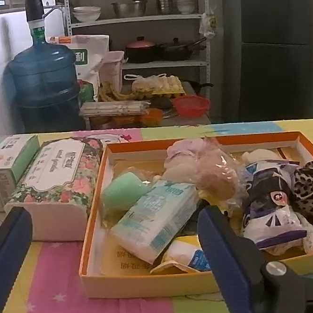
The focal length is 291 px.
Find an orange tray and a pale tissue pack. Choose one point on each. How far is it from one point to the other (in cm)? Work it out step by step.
Orange tray: at (160, 285), depth ≈ 20.3 cm
Pale tissue pack: at (156, 217), depth ≈ 24.1 cm
Offset across the image ≈ 4.7 cm
Depth offset = 24.1 - 20.3 = 3.8 cm
Total distance = sqrt(offset across the image^2 + depth offset^2) = sqrt(4.7^2 + 3.8^2) = 6.0 cm
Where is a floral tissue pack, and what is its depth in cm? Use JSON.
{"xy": [60, 182], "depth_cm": 28.6}
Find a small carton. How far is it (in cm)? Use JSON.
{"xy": [3, 170], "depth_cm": 30.7}
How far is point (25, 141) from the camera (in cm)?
35.5
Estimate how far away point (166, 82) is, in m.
1.591
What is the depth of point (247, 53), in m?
1.730
